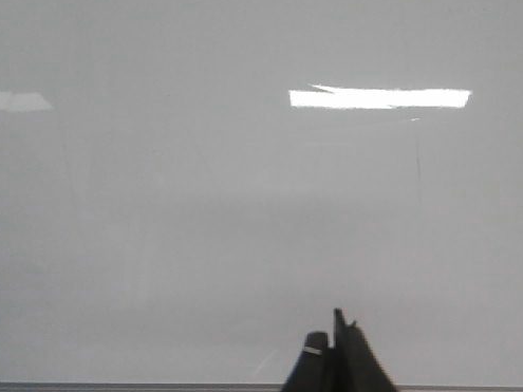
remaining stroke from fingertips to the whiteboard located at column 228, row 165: 23.2 cm
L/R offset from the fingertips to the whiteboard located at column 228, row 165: 6.9 cm left
